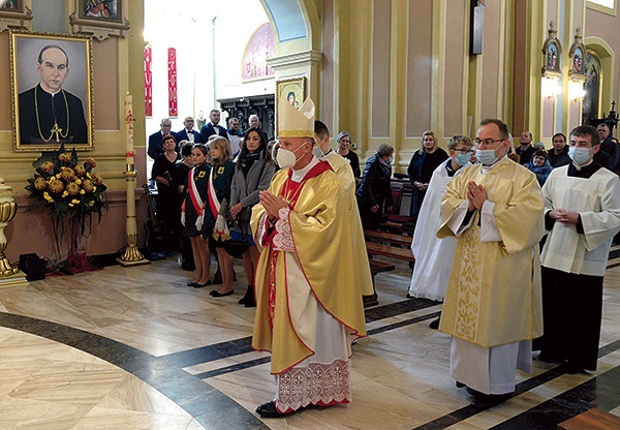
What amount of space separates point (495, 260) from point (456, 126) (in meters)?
7.27

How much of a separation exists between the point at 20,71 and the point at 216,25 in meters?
10.4

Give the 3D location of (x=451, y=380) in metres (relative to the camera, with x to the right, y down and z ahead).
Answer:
(0.95, 1.12, 4.29)

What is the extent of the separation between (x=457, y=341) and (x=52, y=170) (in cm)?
551

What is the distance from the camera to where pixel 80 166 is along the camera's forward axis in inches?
304

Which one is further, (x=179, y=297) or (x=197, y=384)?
(x=179, y=297)

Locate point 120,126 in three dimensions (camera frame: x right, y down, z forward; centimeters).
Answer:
(-249, -116, 837)

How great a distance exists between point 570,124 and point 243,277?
1050 centimetres

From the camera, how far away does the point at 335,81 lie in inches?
428

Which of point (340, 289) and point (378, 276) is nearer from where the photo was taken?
point (340, 289)

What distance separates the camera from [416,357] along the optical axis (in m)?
4.78

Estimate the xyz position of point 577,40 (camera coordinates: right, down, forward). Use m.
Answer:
(6.13, -3.99, 14.61)

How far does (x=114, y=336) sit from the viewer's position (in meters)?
5.25

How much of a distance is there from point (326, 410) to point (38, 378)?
200cm

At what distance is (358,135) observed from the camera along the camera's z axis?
11.0 meters

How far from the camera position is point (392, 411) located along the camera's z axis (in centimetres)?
378

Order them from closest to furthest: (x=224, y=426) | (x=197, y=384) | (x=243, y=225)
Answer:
(x=224, y=426) → (x=197, y=384) → (x=243, y=225)

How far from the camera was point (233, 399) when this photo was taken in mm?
3943

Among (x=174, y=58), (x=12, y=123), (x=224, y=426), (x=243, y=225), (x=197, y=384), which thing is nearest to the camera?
(x=224, y=426)

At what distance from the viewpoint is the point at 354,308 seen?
3.63 metres

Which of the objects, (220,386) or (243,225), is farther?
(243,225)

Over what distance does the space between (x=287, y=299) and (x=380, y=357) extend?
5.06 feet

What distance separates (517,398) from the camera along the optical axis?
4000 mm
